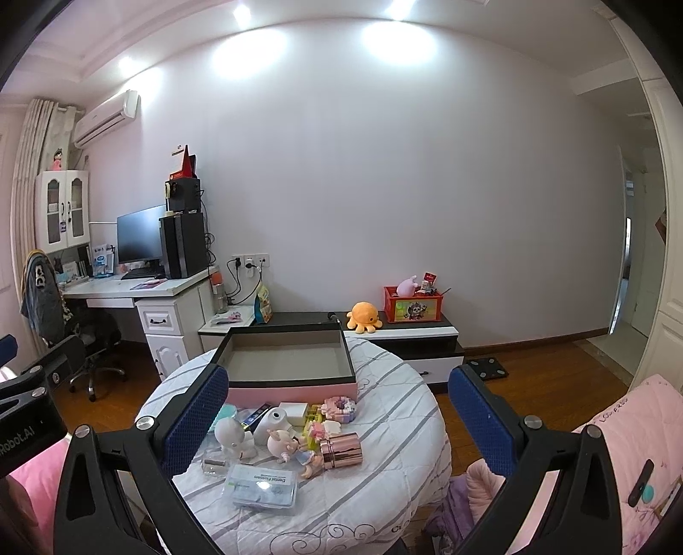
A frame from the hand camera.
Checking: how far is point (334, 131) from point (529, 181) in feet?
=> 5 feet.
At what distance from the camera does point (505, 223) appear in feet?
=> 5 feet.
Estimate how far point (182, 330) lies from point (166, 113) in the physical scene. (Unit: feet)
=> 5 feet.
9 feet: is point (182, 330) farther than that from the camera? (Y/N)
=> N.
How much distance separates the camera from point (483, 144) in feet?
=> 5 feet.
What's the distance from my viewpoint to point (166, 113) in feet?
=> 4 feet.
